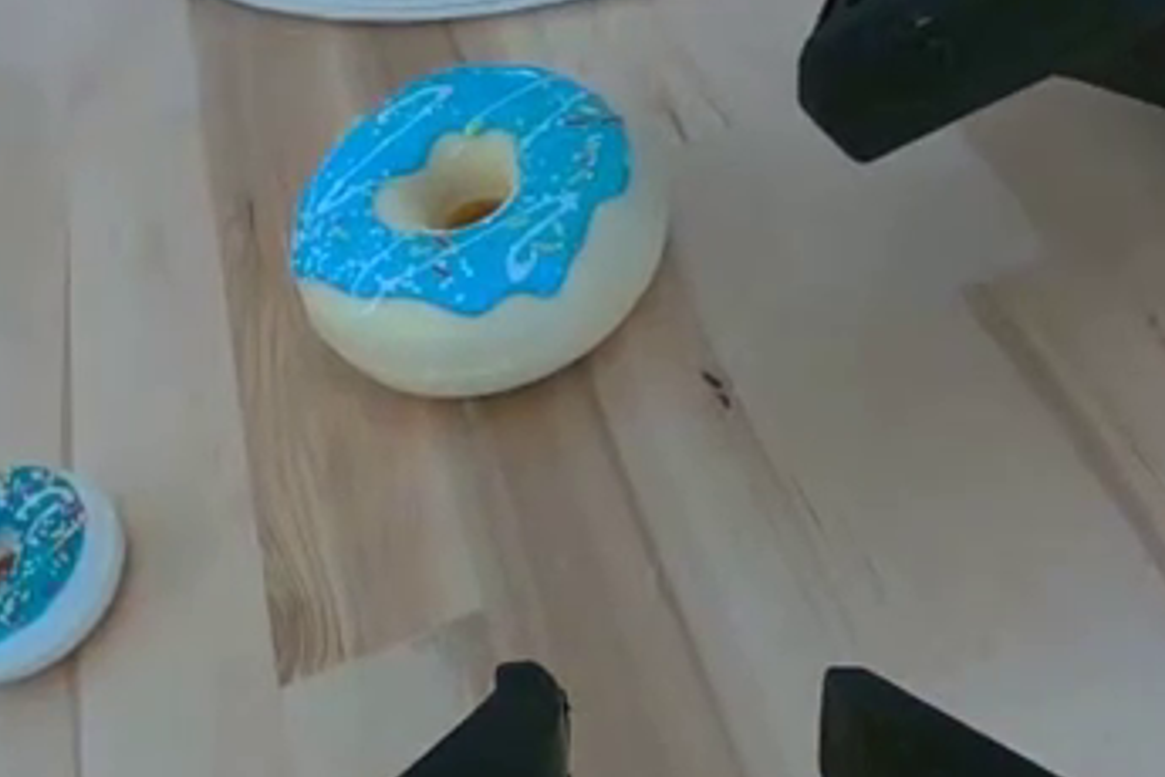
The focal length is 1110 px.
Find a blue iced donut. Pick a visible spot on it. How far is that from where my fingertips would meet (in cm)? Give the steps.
Where the fingertips would meet: pixel (697, 714), depth ~ 10.9 cm
Blue iced donut: pixel (447, 241), depth ~ 22.1 cm
Forward = object depth - fingertip depth = 22.1 - 10.9 = 11.2 cm
Right of the fingertips ~ -3.9 cm
Down from the fingertips ~ -7.6 cm
Total distance = sqrt(forward**2 + right**2 + down**2) = sqrt(11.2**2 + (-3.9)**2 + (-7.6)**2) = 14.1 cm
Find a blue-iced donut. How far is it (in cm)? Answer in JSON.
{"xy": [15, 559], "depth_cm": 22.7}
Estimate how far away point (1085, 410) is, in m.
0.200
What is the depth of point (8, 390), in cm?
27.8
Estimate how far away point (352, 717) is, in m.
0.207
